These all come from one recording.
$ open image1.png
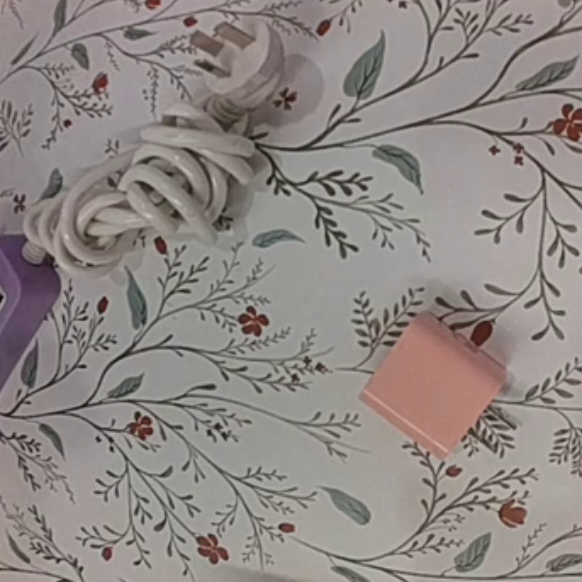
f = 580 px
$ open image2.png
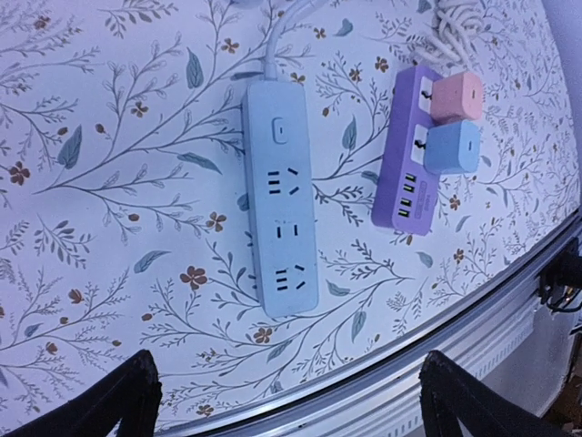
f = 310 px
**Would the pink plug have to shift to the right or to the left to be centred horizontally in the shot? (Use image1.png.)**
Left.

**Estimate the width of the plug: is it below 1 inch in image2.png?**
No.

